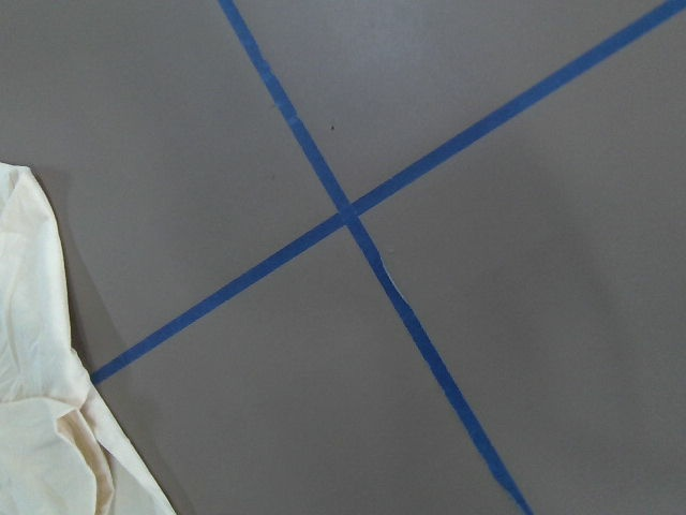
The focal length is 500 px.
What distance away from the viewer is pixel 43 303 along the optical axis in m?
0.38

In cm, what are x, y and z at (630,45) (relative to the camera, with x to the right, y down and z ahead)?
(17.0, -12.5, 29.3)

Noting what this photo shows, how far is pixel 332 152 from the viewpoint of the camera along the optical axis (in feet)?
1.11

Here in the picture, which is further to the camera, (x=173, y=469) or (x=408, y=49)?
(x=173, y=469)

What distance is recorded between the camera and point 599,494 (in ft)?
0.96

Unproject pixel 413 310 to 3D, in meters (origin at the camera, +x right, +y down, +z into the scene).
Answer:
(0.045, 0.036, 0.324)

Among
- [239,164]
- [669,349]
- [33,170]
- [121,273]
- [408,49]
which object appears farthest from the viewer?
[33,170]

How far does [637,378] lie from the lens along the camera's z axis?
0.947 feet

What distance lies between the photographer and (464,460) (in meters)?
0.31

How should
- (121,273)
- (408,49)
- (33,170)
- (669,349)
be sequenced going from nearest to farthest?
(669,349) → (408,49) → (121,273) → (33,170)

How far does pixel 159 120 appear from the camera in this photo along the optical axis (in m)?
0.38

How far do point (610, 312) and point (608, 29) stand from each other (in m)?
0.17

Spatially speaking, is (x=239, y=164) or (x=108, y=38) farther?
(x=108, y=38)

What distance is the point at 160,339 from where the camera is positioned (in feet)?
1.23

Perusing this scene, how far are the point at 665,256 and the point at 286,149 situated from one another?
0.25m

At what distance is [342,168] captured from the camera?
0.34m

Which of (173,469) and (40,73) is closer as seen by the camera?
(173,469)

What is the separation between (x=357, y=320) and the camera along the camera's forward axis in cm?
33.4

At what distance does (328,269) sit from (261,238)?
5.5 centimetres

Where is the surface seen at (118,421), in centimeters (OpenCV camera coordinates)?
(-17.4, 12.7, 38.2)

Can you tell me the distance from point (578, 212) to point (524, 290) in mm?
56

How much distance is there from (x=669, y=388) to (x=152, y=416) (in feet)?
1.14

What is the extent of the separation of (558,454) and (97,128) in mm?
404
